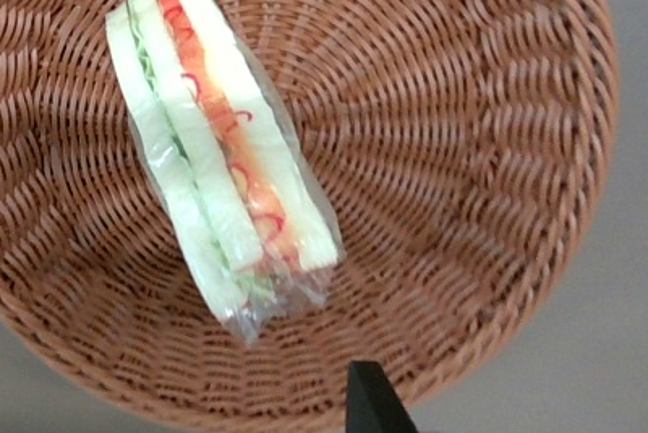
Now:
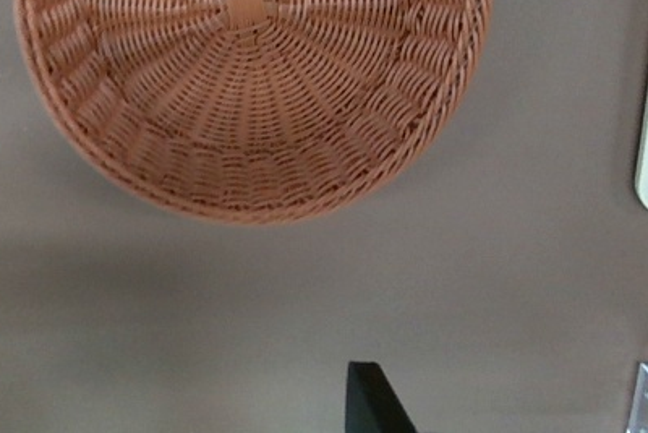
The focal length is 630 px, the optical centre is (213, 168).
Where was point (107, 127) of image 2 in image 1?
[45, 280]
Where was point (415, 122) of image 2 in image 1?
[487, 311]
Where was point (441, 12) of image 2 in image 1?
[529, 162]
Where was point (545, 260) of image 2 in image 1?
out of view
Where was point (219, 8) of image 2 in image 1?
hidden
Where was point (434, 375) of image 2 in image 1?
out of view
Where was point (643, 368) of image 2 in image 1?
out of view
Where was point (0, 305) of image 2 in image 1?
out of view
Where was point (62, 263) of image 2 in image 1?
out of view
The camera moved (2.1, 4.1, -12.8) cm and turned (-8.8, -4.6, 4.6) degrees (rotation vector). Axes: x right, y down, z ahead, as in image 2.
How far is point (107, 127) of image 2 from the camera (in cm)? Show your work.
In image 1: (45, 280)
Lens distortion: small
Corrected for the turn = (45, 280) rotated by (8.8, 4.6, -4.6) degrees = (106, 192)
Parallax in y = 192 - 127 = 65 px
Pixels from centre = 192 - 168 = 24 px
Depth = (focal length * move down - pixels from centre * move ahead) / parallax = (630 * 4.1 - 24 * (-12.8)) / 65 = (2583 - (-307.2)) / 65 = 2890.2 / 65 = 44.5 cm
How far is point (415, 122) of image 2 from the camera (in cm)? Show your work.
In image 1: (487, 311)
Lens distortion: small
Corrected for the turn = (487, 311) rotated by (8.8, 4.6, -4.6) degrees = (550, 191)
Parallax in x = 550 - 415 = 135 px
Pixels from centre = 550 - 213 = 337 px
Depth = (focal length * move right - pixels from centre * move ahead) / parallax = (630 * 2.1 - 337 * (-12.8)) / 135 = (1323 - (-4313.6)) / 135 = 5636.6 / 135 = 41.8 cm
